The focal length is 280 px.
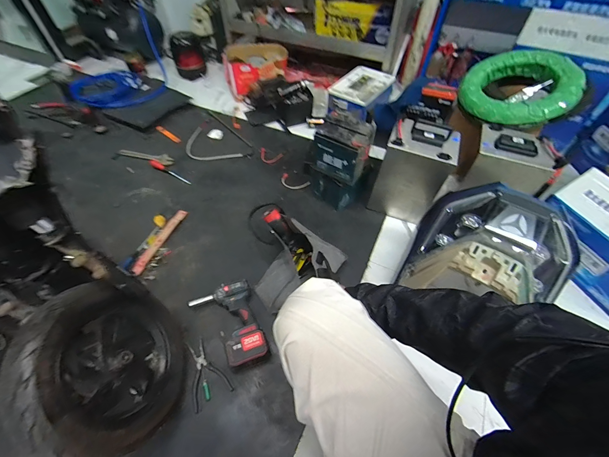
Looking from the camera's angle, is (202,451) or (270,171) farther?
(270,171)

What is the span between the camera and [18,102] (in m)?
1.577

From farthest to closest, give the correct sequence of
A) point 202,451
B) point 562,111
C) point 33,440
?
point 562,111
point 202,451
point 33,440

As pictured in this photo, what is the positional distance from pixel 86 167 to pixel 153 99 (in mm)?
586

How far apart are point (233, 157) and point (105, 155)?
60.5 centimetres

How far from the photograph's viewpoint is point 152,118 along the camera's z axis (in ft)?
4.939

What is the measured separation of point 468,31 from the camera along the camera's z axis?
5.109ft

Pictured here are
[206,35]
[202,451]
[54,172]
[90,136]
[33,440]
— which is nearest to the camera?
[33,440]

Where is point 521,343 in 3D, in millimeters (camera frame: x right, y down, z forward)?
(236, 125, 305)

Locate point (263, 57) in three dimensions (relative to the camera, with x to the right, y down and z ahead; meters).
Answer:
(-0.244, -1.004, 1.650)

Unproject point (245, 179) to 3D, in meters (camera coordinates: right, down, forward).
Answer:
(-0.269, -0.224, 1.288)

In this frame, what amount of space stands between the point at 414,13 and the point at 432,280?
4.537ft

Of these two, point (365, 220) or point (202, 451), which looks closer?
point (202, 451)

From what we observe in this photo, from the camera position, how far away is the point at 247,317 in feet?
2.869

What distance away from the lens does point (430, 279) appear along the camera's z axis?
83.7 cm

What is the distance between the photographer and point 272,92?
155.3 centimetres

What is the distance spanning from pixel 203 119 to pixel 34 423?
1.381m

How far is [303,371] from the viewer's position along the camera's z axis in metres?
0.390

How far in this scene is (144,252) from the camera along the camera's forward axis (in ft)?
3.423

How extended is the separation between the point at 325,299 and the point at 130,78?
6.625 feet

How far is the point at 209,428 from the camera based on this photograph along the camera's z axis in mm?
739

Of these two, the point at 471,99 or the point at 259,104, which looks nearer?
the point at 471,99

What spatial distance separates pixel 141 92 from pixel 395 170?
63.52 inches
